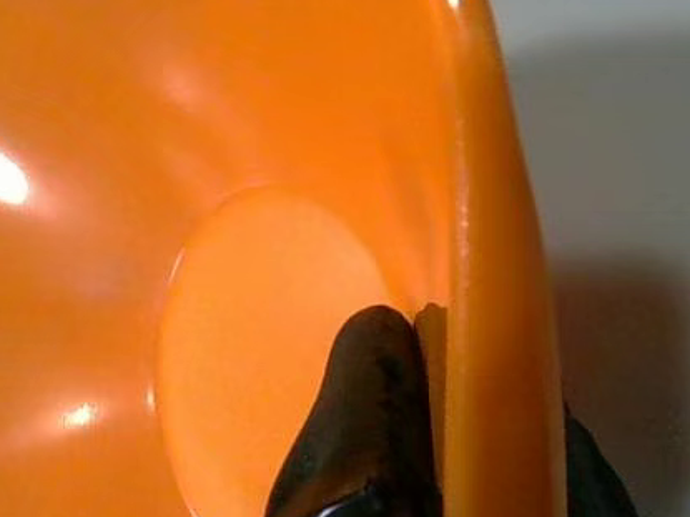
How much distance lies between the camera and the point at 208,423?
0.168m

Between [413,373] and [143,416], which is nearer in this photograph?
[413,373]

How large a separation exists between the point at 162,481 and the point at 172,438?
0.038 ft

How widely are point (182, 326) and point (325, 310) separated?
5.2 centimetres

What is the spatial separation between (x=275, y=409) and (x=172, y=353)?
0.134ft

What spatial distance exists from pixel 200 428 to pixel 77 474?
41 mm

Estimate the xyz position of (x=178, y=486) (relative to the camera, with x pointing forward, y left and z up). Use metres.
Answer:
(0.176, 0.043, -0.059)

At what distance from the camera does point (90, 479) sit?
182 millimetres

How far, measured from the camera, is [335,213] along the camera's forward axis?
13.5cm

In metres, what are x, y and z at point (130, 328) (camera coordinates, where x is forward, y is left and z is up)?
(0.183, 0.057, -0.019)

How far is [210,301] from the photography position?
0.166 meters

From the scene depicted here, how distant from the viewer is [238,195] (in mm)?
160

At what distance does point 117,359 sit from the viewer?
7.27 inches

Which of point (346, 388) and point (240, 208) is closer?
point (346, 388)

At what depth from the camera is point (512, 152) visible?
2.30 inches

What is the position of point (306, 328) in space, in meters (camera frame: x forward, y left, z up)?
(0.142, 0.008, -0.015)

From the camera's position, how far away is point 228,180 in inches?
6.29

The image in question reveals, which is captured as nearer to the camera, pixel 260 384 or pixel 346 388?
pixel 346 388

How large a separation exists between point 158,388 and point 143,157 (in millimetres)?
61

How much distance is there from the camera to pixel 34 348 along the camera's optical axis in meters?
0.185

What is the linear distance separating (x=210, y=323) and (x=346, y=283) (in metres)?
0.047
